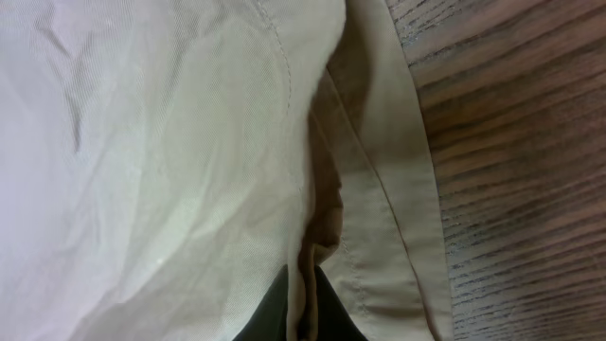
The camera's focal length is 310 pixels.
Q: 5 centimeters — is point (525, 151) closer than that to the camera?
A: No.
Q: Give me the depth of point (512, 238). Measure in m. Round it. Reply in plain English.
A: Along the camera's viewing axis, point (512, 238) is 0.12 meters out.
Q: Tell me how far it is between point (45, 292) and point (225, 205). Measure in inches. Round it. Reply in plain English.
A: The distance of point (45, 292) from point (225, 205) is about 6 inches.
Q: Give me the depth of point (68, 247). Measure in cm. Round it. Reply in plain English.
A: The camera is separated from point (68, 247) by 19 centimeters.
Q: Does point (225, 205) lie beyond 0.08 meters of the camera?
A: Yes.
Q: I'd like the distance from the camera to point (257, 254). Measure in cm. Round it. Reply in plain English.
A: From the lens, point (257, 254) is about 15 centimeters away.
